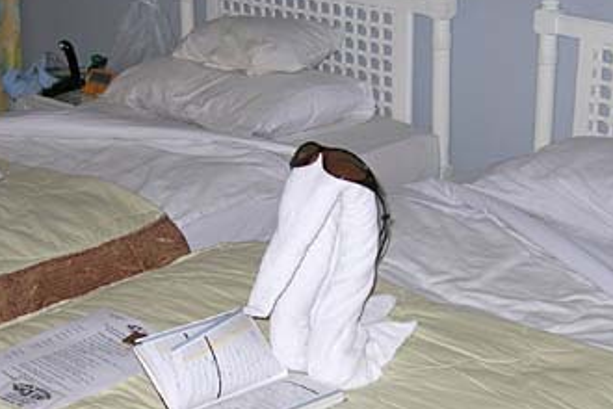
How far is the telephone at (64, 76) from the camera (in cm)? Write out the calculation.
Opposite edges: (67, 39), (58, 98)
Actual size parallel to the image plane ≈ 19.6 cm
Apparent size = √((67 - 58)² + (98 - 39)²) = 60 px
Focal length ≈ 1240 px
Distance = focal length × actual size / apparent size = 1240 × 19.6 / 60 = 405.1 cm
